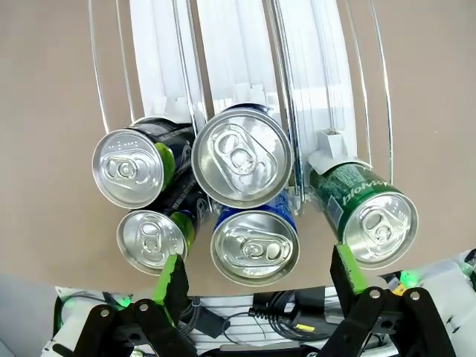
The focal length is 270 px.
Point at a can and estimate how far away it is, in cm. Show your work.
Location: (242, 158)
Edge pixels: (216, 115), (267, 200)
Size in the image = √((267 - 216)² + (200 - 115)²) = 99 px
Actual size ≈ 5.1 cm
Distance = focal length · actual size / size in the image = 270 · 5.1 / 99 = 13.9 cm
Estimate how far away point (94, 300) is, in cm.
52.8
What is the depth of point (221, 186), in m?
0.140
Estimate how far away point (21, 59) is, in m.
0.259
